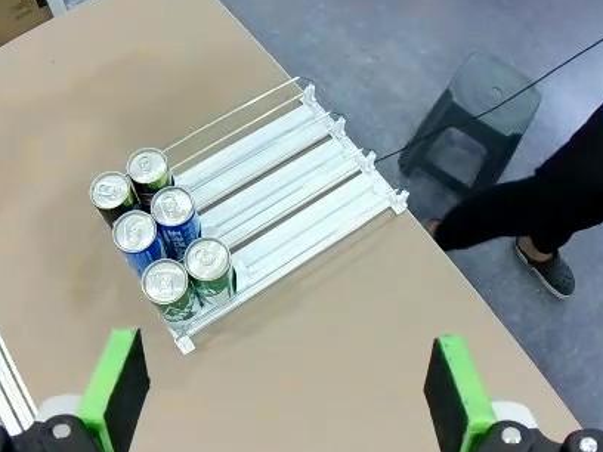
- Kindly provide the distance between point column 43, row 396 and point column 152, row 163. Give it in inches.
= 13.8
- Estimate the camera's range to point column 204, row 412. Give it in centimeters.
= 64.9
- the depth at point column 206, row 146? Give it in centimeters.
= 79.8
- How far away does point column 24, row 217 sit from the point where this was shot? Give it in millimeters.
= 733
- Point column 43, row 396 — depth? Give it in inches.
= 25.1
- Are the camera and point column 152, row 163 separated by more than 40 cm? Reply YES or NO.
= YES
